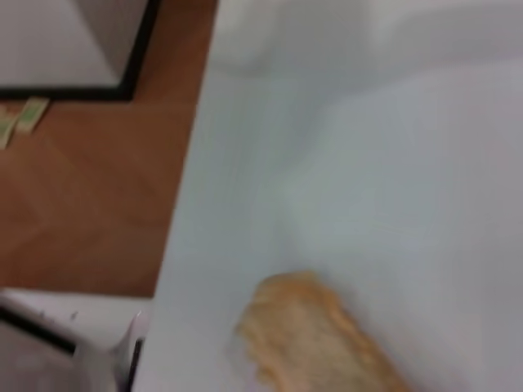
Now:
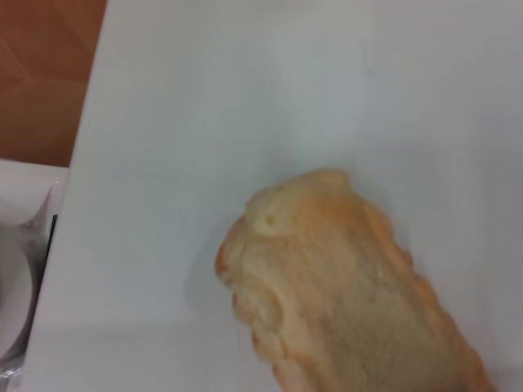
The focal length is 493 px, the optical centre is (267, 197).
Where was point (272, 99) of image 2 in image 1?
[279, 230]
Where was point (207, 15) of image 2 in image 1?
[237, 184]
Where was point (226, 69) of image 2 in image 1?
[250, 215]
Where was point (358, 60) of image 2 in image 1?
[333, 202]
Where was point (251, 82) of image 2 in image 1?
[265, 221]
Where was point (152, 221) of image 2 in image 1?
[204, 313]
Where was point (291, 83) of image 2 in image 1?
[291, 220]
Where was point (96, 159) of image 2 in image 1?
[170, 276]
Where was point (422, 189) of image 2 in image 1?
[381, 281]
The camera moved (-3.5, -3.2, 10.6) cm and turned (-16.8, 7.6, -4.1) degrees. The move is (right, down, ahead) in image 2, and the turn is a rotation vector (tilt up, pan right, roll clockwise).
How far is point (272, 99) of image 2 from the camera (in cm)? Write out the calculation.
Same point in image 1: (279, 230)
Lens distortion: small
Corrected for the turn = (279, 230) rotated by (16.8, -7.6, 4.1) degrees = (215, 82)
Disparity in x = 215 - 272 = -57 px
Pixels from centre = 215 - 267 = -52 px
Depth = (focal length * move right - pixels from centre * move ahead) / disparity = (493 * (-3.5) - (-52) * 10.6) / (-57) = (-1725.5 - (-551.2)) / (-57) = -1174.3 / (-57) = 20.6 cm
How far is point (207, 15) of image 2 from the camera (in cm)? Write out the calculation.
Same point in image 1: (237, 184)
Lens distortion: small
Corrected for the turn = (237, 184) rotated by (16.8, -7.6, 4.1) degrees = (173, 27)
Disparity in x = 173 - 207 = -34 px
Pixels from centre = 173 - 267 = -94 px
Depth = (focal length * move right - pixels from centre * move ahead) / disparity = (493 * (-3.5) - (-94) * 10.6) / (-34) = (-1725.5 - (-996.4)) / (-34) = -729.1 / (-34) = 21.4 cm
